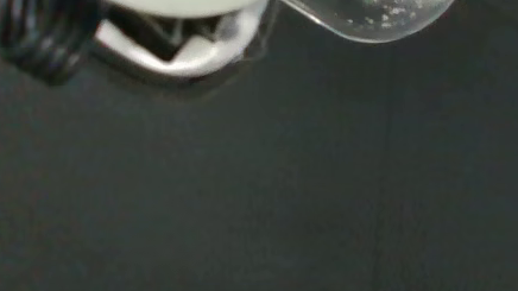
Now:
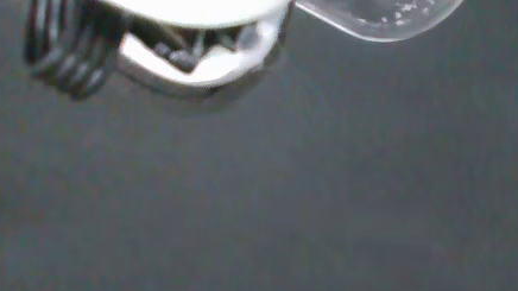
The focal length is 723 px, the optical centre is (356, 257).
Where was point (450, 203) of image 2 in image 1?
[304, 276]
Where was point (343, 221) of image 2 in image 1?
[227, 279]
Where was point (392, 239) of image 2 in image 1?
out of view
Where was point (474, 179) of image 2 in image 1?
[323, 260]
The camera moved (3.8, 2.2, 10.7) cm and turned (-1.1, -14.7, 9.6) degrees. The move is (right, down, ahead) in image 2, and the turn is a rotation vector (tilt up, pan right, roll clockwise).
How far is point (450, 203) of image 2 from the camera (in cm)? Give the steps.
In image 1: (304, 276)
Lens distortion: small
Corrected for the turn = (304, 276) rotated by (1.1, 14.7, -9.6) degrees = (493, 255)
Shift in y = 255 - 203 = 52 px
Pixels from centre = 255 - 257 = -2 px
Depth = (focal length * move down - pixels from centre * move ahead) / shift = (723 * 2.2 - (-2) * 10.7) / 52 = (1590.6 - (-21.4)) / 52 = 1612 / 52 = 31.0 cm
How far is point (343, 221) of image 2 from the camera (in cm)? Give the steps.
In image 1: (227, 279)
Lens distortion: small
Corrected for the turn = (227, 279) rotated by (1.1, 14.7, -9.6) degrees = (417, 270)
Shift in x = 417 - 343 = 74 px
Pixels from centre = 417 - 356 = 61 px
Depth = (focal length * move right - pixels from centre * move ahead) / shift = (723 * 3.8 - 61 * 10.7) / 74 = (2747.4 - 652.7) / 74 = 2094.7 / 74 = 28.3 cm
